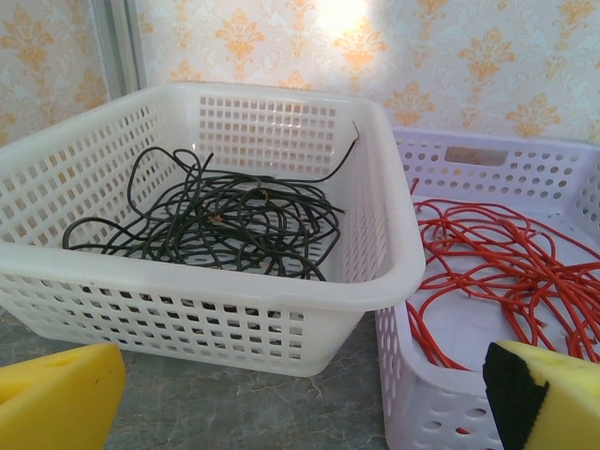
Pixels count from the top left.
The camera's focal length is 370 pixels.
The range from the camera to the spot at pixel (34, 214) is 10 inches.
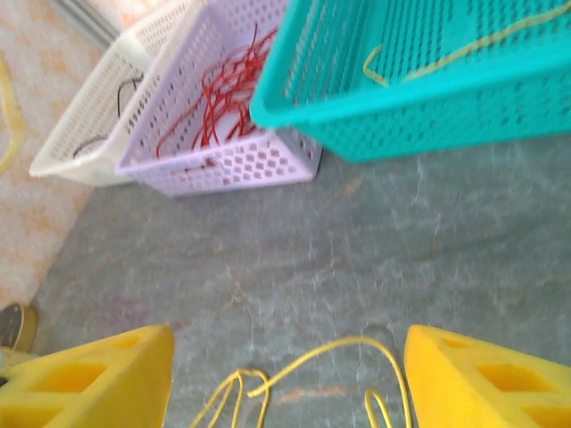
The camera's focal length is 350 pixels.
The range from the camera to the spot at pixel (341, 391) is 9 inches.
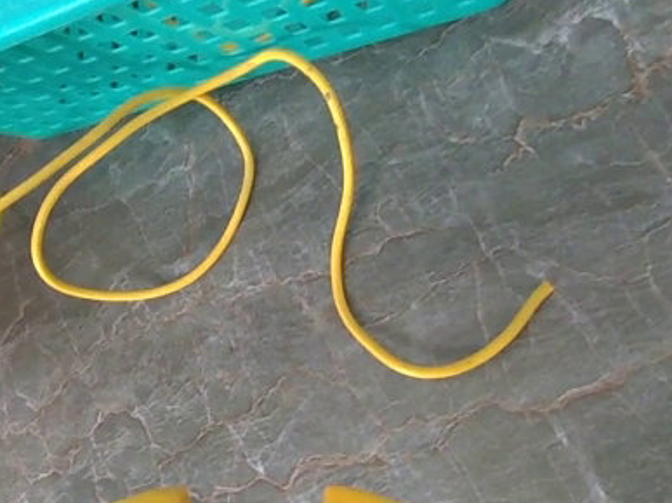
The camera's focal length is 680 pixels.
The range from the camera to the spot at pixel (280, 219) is 8 inches.
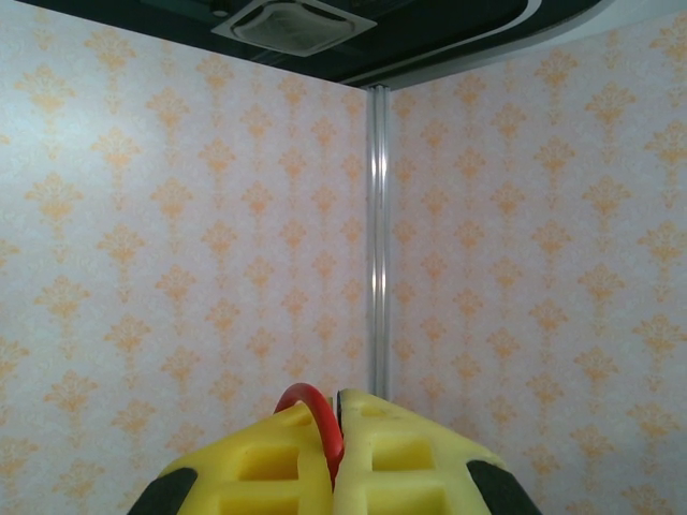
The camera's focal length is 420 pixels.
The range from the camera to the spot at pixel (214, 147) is 25 inches.
